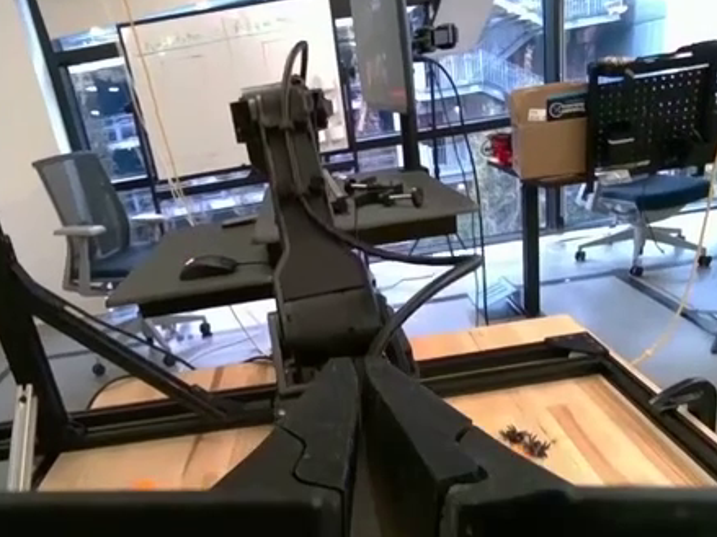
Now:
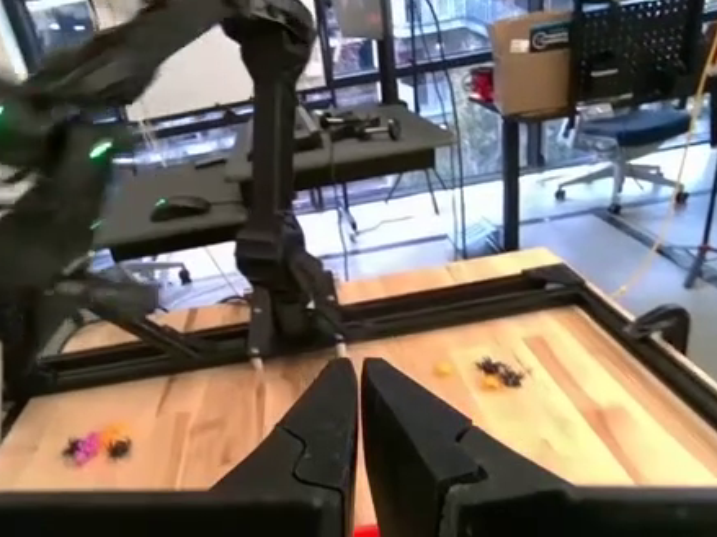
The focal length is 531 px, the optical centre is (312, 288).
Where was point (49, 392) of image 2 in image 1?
[79, 448]
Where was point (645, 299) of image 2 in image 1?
[671, 364]
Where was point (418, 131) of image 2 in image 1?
[441, 198]
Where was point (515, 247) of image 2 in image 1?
[536, 311]
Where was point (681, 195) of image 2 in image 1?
[704, 258]
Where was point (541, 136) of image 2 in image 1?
[560, 198]
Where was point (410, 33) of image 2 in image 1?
[430, 97]
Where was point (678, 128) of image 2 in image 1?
[697, 193]
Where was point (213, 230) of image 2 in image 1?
[238, 290]
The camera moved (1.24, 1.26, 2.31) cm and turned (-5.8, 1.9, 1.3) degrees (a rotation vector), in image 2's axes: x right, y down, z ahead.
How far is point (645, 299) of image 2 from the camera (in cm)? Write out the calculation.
In image 1: (671, 364)
Lens distortion: small
Without the rotation = (671, 364) rotated by (5.8, -1.9, -1.3) degrees = (644, 301)
Shift in y = 301 - 299 = 2 px, too small to triangulate
Depth by eye ≈ 220.6 cm
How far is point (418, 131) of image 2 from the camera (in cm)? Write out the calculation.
In image 1: (441, 198)
Lens distortion: small
Without the rotation = (441, 198) rotated by (5.8, -1.9, -1.3) degrees = (422, 140)
Shift in y = 140 - 131 = 9 px, too small to triangulate
Depth by eye ≈ 110.0 cm
